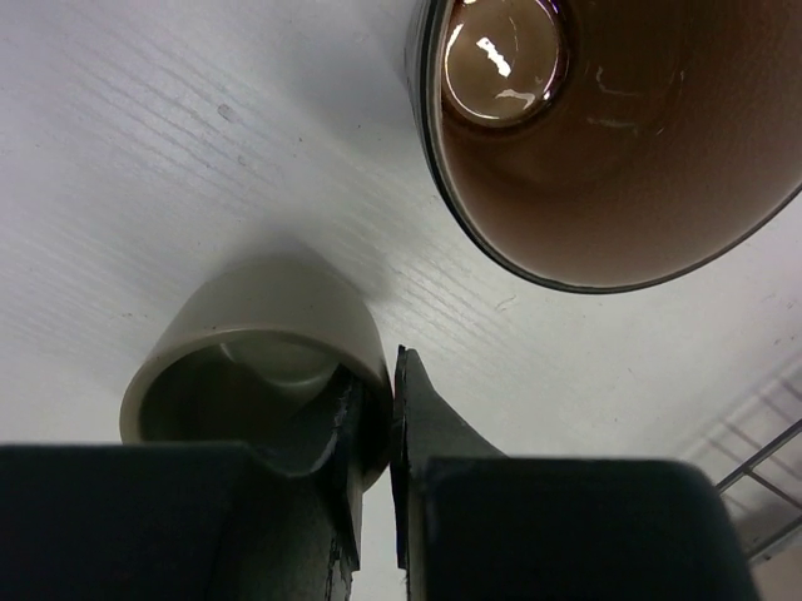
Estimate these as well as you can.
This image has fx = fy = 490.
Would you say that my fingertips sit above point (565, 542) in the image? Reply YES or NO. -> YES
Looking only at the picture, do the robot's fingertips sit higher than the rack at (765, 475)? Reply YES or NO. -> YES
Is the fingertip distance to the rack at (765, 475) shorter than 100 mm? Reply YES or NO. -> NO
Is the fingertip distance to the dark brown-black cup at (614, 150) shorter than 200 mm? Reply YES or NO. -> YES
